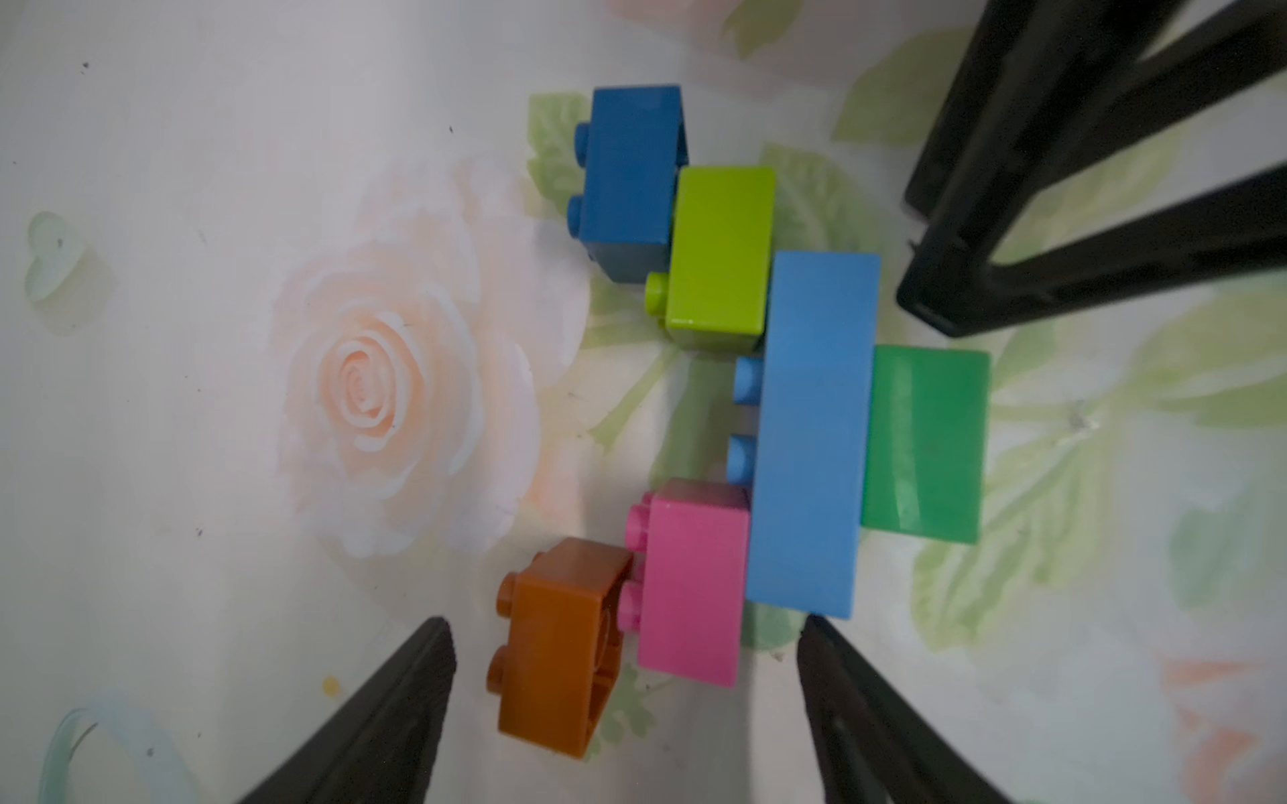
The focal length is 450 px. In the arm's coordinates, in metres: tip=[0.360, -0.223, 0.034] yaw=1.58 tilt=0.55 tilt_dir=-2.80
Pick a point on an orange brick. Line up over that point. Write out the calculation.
Orange brick: at (558, 646)
Going straight down, the gripper lands at: (629, 644)
Offset right in the image ≈ -0.015 m
Offset up in the image ≈ -0.002 m
Image right, in the arm's axes = (cos(yaw), sin(yaw)) = (cos(1.58), sin(1.58)) = (-0.009, 1.000)
Image up, in the arm's axes = (-sin(yaw), cos(yaw)) = (-1.000, -0.009)
Move = offset right × image right + offset up × image up = -0.015 × (-0.009, 1.000) + (-0.002) × (-1.000, -0.009) = (0.002, -0.015) m
Goal = tip + move = (0.360, -0.223) + (0.002, -0.015) = (0.362, -0.238) m
Distance to move = √(0.002² + (-0.015)²) = 0.015 m
Lined up to begin with (within 0.02 m)? 0.015 < 0.02, so yes
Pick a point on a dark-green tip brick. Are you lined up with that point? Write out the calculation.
Dark-green tip brick: at (922, 444)
Going straight down, the gripper lands at: (629, 644)
Offset right in the image ≈ 0.057 m
Offset up in the image ≈ 0.039 m
Image right, in the arm's axes = (cos(yaw), sin(yaw)) = (cos(1.58), sin(1.58)) = (-0.009, 1.000)
Image up, in the arm's axes = (-sin(yaw), cos(yaw)) = (-1.000, -0.009)
Move = offset right × image right + offset up × image up = 0.057 × (-0.009, 1.000) + 0.039 × (-1.000, -0.009) = (-0.040, 0.057) m
Goal = tip + move = (0.360, -0.223) + (-0.040, 0.057) = (0.320, -0.166) m
Distance to move = √((-0.040)² + 0.057²) = 0.070 m
Lined up (within 0.02 m)? 0.070 ≥ 0.02, so no
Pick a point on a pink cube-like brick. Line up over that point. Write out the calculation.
Pink cube-like brick: at (689, 579)
Going straight down, the gripper lands at: (629, 644)
Offset right in the image ≈ 0.013 m
Offset up in the image ≈ 0.014 m
Image right, in the arm's axes = (cos(yaw), sin(yaw)) = (cos(1.58), sin(1.58)) = (-0.009, 1.000)
Image up, in the arm's axes = (-sin(yaw), cos(yaw)) = (-1.000, -0.009)
Move = offset right × image right + offset up × image up = 0.013 × (-0.009, 1.000) + 0.014 × (-1.000, -0.009) = (-0.014, 0.013) m
Goal = tip + move = (0.360, -0.223) + (-0.014, 0.013) = (0.346, -0.210) m
Distance to move = √((-0.014)² + 0.013²) = 0.019 m
Lined up to begin with (within 0.02 m)? 0.019 < 0.02, so yes
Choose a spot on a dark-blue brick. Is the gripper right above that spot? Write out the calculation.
Dark-blue brick: at (631, 175)
Going straight down, the gripper lands at: (629, 644)
Offset right in the image ≈ 0.001 m
Offset up in the image ≈ 0.094 m
Image right, in the arm's axes = (cos(yaw), sin(yaw)) = (cos(1.58), sin(1.58)) = (-0.009, 1.000)
Image up, in the arm's axes = (-sin(yaw), cos(yaw)) = (-1.000, -0.009)
Move = offset right × image right + offset up × image up = 0.001 × (-0.009, 1.000) + 0.094 × (-1.000, -0.009) = (-0.094, 0.000) m
Goal = tip + move = (0.360, -0.223) + (-0.094, 0.000) = (0.266, -0.223) m
Distance to move = √((-0.094)² + 0.000²) = 0.094 m
Lined up (within 0.02 m)? 0.094 ≥ 0.02, so no
